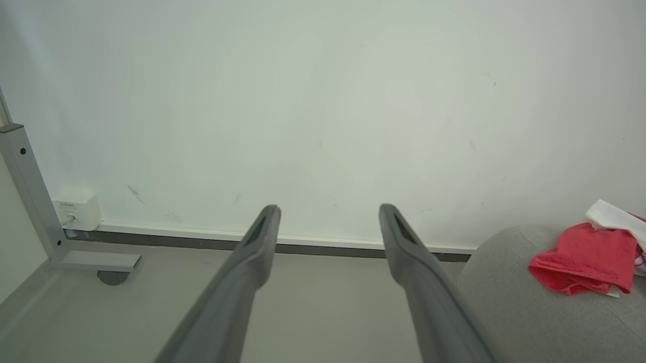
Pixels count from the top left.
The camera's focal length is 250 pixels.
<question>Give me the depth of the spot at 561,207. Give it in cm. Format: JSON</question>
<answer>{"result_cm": 84.3}</answer>
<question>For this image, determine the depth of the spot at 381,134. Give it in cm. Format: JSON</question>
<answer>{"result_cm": 63.6}</answer>
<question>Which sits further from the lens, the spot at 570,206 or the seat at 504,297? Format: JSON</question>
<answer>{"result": "spot at 570,206"}</answer>
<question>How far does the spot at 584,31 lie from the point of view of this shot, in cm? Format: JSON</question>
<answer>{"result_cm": 55.3}</answer>
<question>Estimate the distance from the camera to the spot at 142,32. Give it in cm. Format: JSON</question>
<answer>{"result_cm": 47.1}</answer>
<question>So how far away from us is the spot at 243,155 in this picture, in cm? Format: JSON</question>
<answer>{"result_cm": 62.1}</answer>
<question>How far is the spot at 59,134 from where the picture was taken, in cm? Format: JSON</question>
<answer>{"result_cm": 54.2}</answer>
